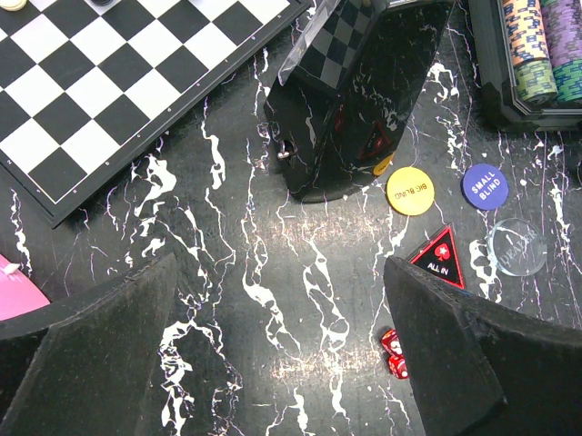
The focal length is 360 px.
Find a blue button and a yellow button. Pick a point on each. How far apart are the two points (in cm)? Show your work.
Blue button: at (486, 190), depth ≈ 35.3 cm
Yellow button: at (409, 186), depth ≈ 34.6 cm
Gap in the image plane ≈ 8.0 cm
Depth gap = 35.3 − 34.6 = 0.7 cm
Straight-line distance = √(gap in the image plane² + depth gap²) = √(8.0² + 0.7²) = 8.0 cm
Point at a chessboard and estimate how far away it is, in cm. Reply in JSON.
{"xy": [97, 79], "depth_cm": 31.4}
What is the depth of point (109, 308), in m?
0.084
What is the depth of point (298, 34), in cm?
36.6
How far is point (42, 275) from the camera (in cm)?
30.4
